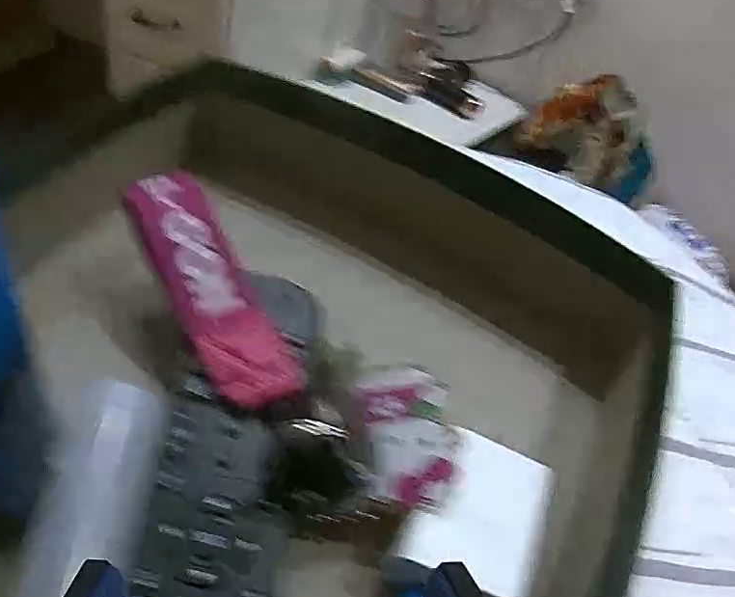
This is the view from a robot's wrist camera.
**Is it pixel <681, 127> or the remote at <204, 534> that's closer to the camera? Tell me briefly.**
The remote at <204, 534> is nearer.

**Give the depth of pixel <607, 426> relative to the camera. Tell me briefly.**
It's roughly 21.6 cm from the lens.

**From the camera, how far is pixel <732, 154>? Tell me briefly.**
The camera is 91.2 cm from pixel <732, 154>.

